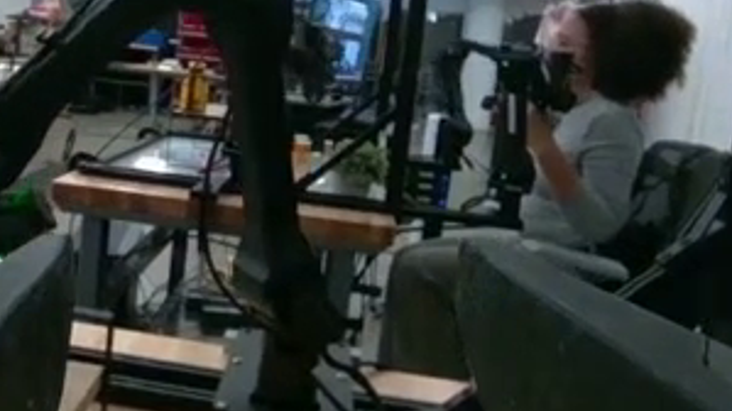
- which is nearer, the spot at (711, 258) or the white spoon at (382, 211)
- No white spoon in view, so I can't say.
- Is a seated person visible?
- yes
